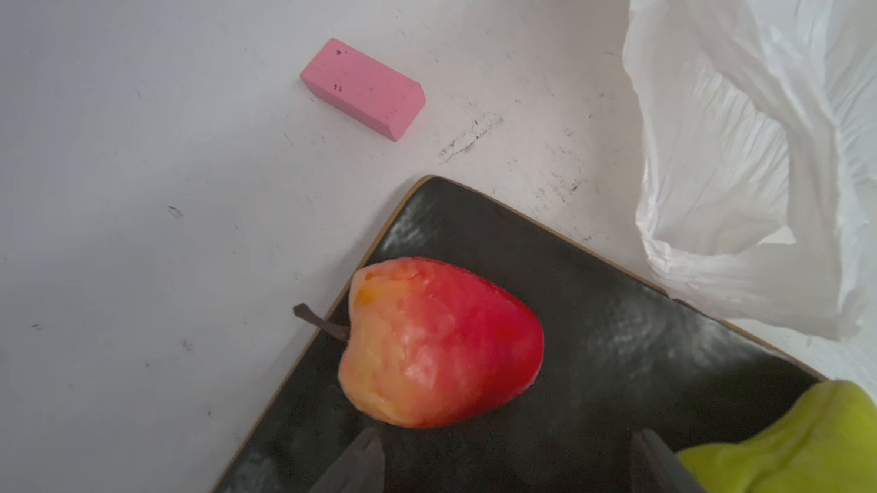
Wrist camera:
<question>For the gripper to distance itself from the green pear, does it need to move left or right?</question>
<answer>Left.</answer>
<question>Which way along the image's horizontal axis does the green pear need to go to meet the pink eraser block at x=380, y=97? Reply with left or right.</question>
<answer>Left.</answer>
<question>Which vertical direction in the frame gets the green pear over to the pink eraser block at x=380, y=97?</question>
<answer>Up.</answer>
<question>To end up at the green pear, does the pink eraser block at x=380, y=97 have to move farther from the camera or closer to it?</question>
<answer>Closer.</answer>
